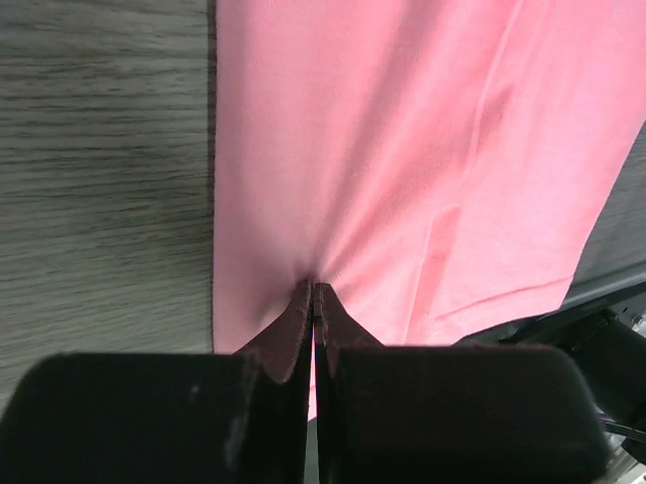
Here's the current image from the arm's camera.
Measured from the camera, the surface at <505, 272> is 8 in away.
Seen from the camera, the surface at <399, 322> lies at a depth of 7 in.
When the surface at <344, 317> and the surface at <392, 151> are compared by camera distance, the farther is the surface at <392, 151>.
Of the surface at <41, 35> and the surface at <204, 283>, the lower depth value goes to the surface at <41, 35>.
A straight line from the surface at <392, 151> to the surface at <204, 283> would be 3 in long.
